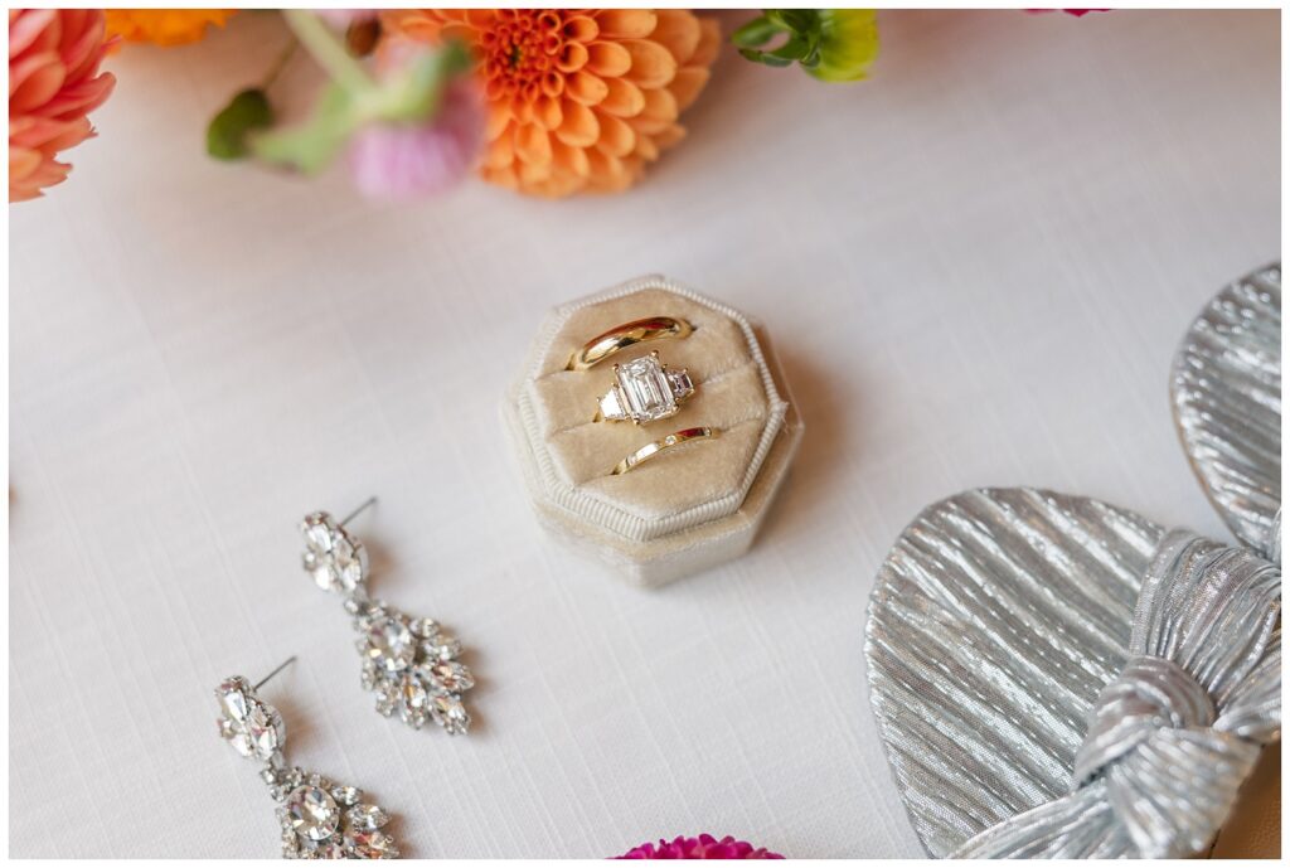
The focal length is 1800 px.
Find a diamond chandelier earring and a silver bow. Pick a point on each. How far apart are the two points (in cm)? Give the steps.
Diamond chandelier earring: pixel (388, 635), depth ≈ 31.6 cm
Silver bow: pixel (1168, 716), depth ≈ 28.0 cm
Offset in the image plane ≈ 12.6 cm
Depth offset = 31.6 - 28.0 = 3.6 cm
Distance = sqrt(offset in the image plane^2 + depth offset^2) = sqrt(12.6^2 + 3.6^2) = 13.1 cm
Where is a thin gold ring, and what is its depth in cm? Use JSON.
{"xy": [627, 339], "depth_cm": 30.1}
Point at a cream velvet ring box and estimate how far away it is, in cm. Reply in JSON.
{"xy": [677, 481], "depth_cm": 30.0}
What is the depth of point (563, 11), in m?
0.304
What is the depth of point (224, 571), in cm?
32.2
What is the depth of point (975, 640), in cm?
31.1
